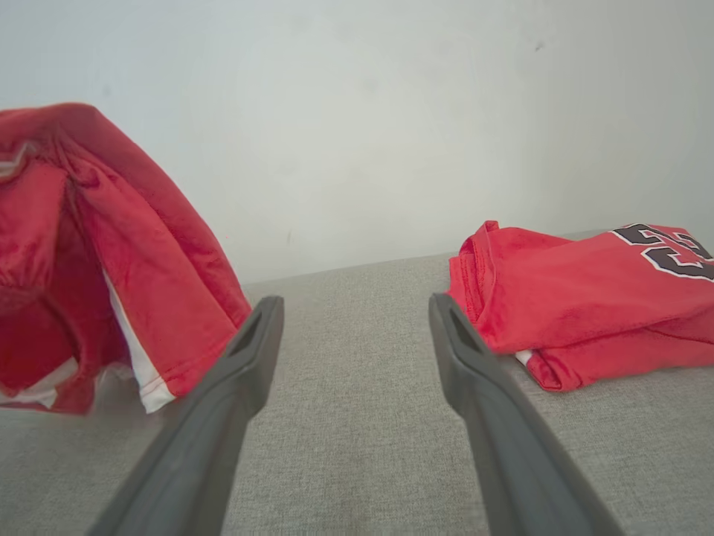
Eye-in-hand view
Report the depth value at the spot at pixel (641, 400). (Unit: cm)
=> 19.3
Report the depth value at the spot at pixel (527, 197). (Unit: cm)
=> 54.5
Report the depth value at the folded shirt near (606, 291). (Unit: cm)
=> 23.1
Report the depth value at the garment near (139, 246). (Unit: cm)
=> 23.0
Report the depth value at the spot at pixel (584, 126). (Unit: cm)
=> 50.5
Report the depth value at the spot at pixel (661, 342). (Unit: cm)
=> 20.7
